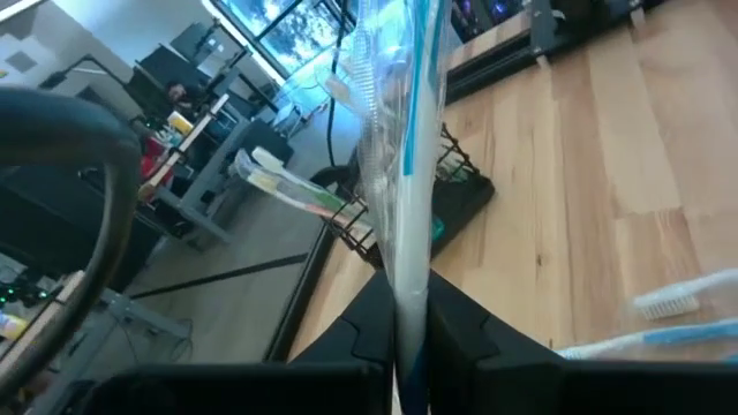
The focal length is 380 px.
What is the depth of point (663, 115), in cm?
32.7
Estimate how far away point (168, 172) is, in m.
3.12
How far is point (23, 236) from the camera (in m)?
3.15
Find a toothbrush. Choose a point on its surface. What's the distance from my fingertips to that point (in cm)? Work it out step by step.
Where the fingertips would meet: at (406, 276), depth ≈ 11.0 cm
Toothbrush: at (670, 301), depth ≈ 22.7 cm
Ahead = object depth − fingertip depth = 22.7 − 11.0 = 11.7 cm
Right of the fingertips ≈ 17.3 cm
Down from the fingertips ≈ 3.6 cm
Distance = √(ahead² + right² + down²) = √(11.7² + 17.3² + 3.6²) = 21.2 cm
